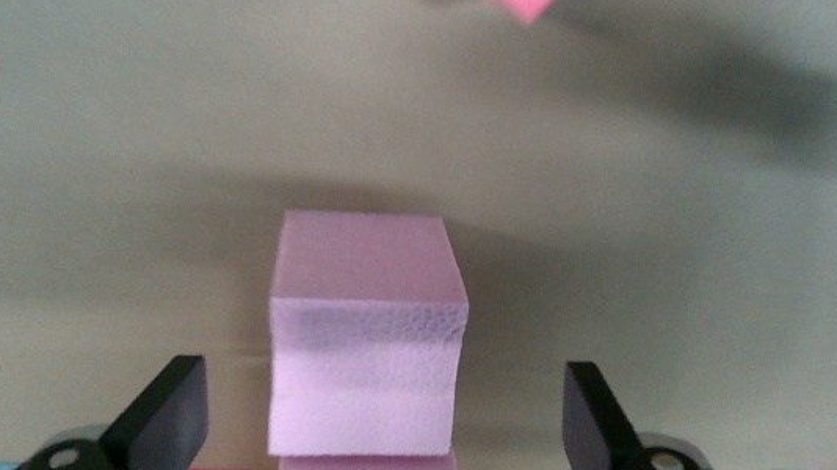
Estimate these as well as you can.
Straight-line range from the fingertips to the pale pink cube at pixel column 369, row 329: 2 cm.
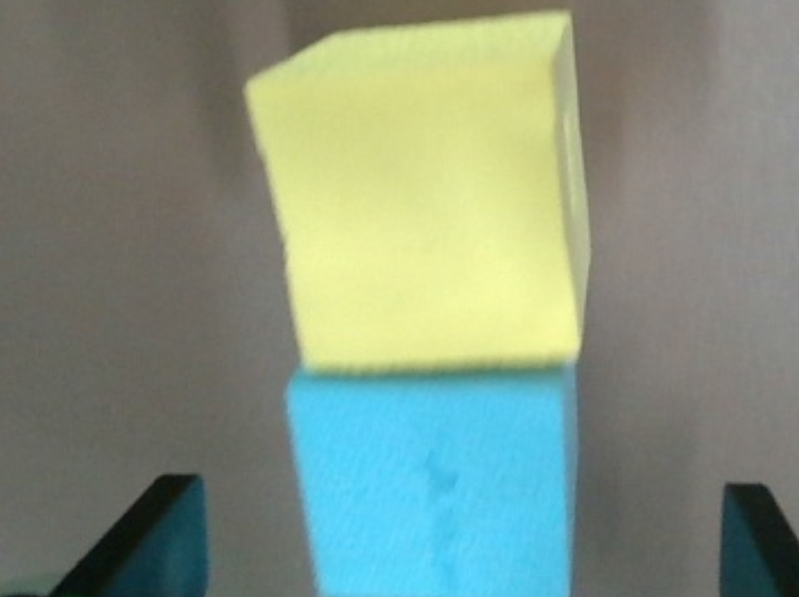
Straight-line range from the fingertips to the cyan block at pixel column 435, row 485: 2 cm.
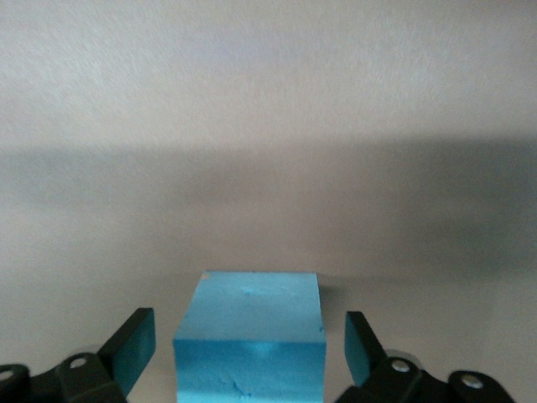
Straight-line range from the fingertips to the small cyan-blue foam cube: 4 cm.
